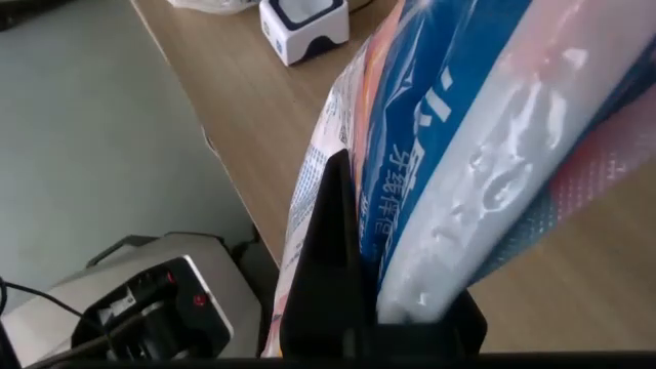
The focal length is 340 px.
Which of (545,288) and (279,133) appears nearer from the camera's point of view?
(545,288)

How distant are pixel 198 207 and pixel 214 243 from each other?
26.4 centimetres

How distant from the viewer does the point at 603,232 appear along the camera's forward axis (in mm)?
386

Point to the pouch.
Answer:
(462,154)

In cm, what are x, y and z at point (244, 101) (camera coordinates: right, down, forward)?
(-12.4, -12.0, 50.3)

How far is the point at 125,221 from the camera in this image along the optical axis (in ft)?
3.82

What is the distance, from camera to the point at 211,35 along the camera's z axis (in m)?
0.56

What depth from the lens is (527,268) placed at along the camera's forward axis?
0.37 metres

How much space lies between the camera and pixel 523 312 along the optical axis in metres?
0.35

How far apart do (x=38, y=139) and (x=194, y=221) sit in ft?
2.58

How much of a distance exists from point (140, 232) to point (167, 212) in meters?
0.11

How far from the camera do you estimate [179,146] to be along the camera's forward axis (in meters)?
1.30

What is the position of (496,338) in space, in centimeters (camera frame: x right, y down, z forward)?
(17.2, 15.9, 33.6)

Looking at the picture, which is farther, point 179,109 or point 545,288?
point 179,109

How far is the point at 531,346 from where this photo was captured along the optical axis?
1.083 ft

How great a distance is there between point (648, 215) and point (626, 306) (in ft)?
0.40

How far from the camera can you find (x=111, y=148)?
51.30 inches

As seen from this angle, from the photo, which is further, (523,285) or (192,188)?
(192,188)
